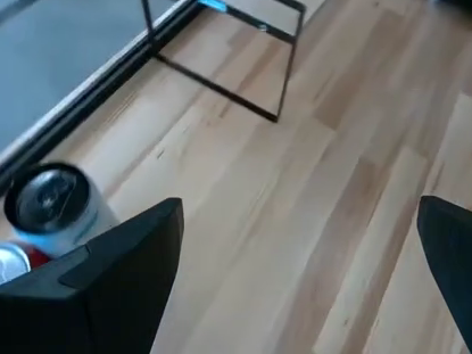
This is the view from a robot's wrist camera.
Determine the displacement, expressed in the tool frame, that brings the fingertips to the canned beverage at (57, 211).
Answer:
Measured from the fingertips in the tool frame, the canned beverage at (57, 211) lies 151 mm to the left, 64 mm down and 117 mm forward.
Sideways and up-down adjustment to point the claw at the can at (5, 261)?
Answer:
Move 193 mm to the left and 102 mm down to align with the can at (5, 261).
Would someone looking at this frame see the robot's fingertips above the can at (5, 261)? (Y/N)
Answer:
Y.
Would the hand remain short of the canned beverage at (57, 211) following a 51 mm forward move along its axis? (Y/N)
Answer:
Y
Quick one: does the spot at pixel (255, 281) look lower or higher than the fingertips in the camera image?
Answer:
The spot at pixel (255, 281) is lower in the camera image.
